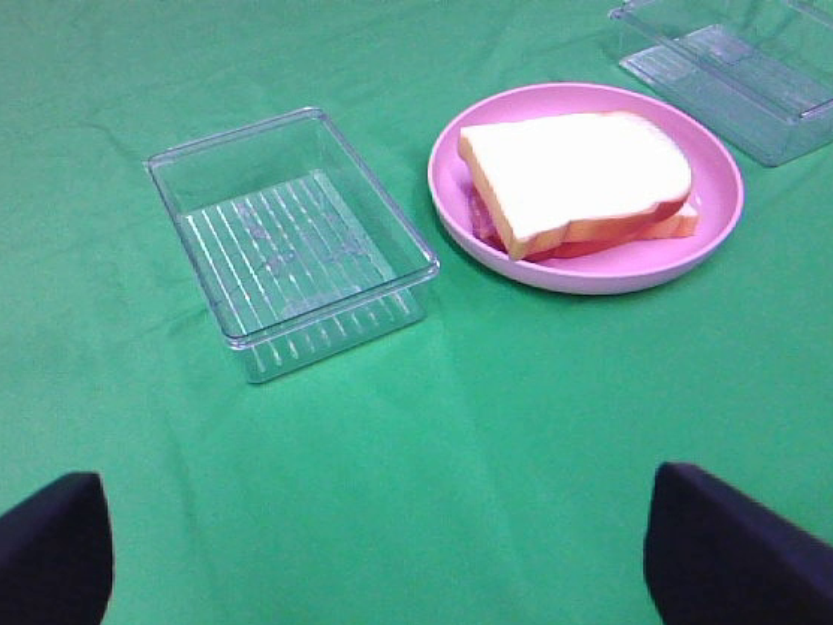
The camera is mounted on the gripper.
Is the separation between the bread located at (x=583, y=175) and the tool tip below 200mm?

No

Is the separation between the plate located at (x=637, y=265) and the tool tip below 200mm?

No

